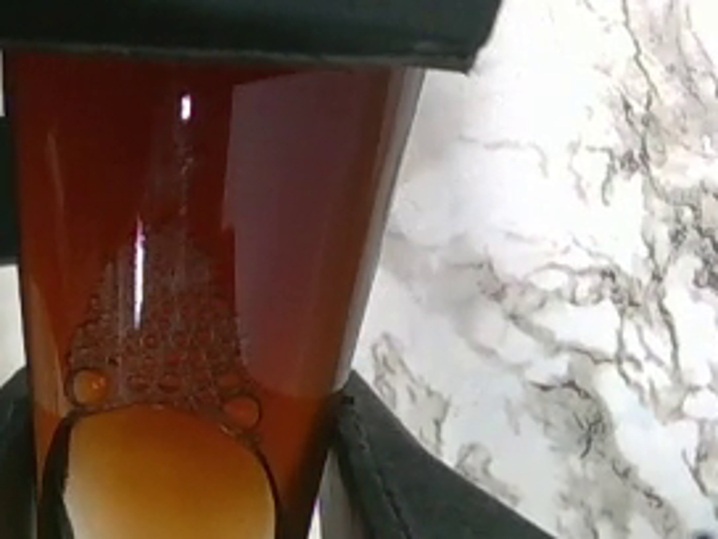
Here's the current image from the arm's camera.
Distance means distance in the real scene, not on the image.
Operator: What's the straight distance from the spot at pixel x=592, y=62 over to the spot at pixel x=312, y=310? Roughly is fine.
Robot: Just about 6 in.
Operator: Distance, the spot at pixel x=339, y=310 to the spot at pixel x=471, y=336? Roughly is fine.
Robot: roughly 7 in
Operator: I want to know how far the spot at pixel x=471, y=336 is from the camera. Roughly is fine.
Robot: That's 11 in.
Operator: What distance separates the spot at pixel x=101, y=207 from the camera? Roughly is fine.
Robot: It's about 4 in away.
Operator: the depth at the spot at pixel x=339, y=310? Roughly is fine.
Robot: It's about 5 in away.
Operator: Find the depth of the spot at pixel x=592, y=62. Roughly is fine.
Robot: The camera is 10 in from the spot at pixel x=592, y=62.
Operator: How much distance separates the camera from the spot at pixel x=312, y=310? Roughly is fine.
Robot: Roughly 4 in.
